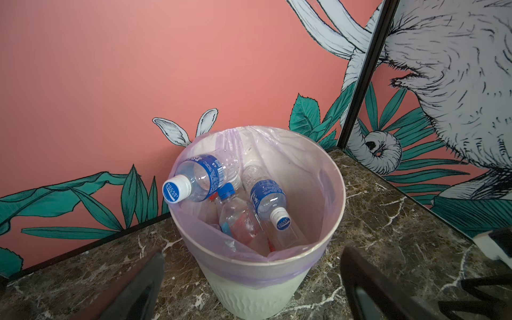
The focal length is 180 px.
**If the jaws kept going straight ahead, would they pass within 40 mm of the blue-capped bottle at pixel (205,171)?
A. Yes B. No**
B.

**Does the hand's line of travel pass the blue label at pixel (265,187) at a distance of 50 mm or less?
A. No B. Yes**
A.

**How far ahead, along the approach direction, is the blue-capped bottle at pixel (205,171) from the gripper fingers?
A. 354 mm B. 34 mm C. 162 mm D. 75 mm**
C.

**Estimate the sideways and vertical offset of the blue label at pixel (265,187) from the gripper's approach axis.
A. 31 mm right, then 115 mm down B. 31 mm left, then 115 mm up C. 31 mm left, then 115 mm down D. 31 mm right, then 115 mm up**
A.

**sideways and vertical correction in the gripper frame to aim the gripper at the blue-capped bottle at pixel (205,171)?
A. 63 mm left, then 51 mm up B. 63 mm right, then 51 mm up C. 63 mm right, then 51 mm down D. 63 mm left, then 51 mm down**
D.

